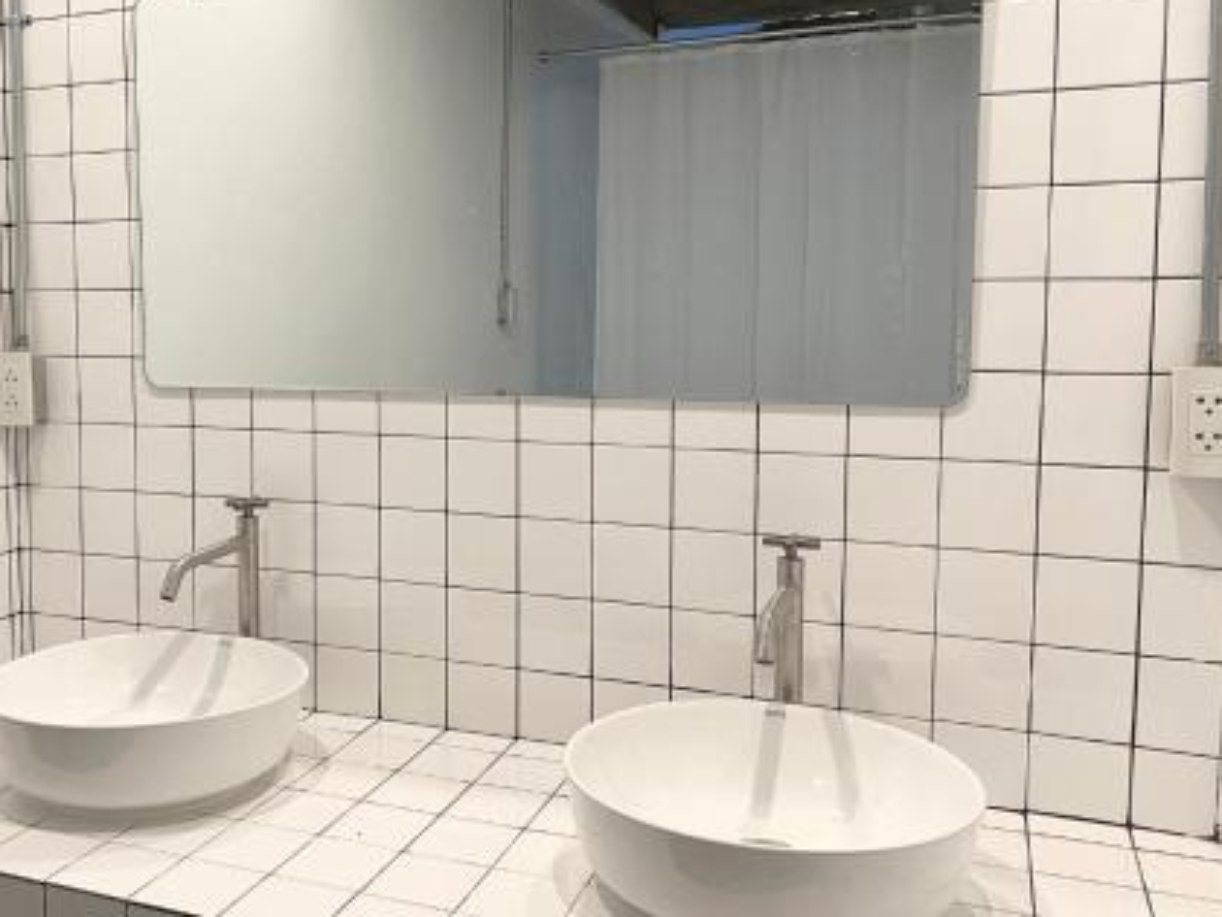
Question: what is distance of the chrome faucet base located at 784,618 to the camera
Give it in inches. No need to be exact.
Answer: About 75 in.

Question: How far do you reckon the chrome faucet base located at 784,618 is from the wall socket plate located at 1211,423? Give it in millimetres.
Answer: Just about 528 mm.

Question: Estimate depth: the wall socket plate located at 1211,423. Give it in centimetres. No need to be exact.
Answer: It's roughly 176 cm from the lens.

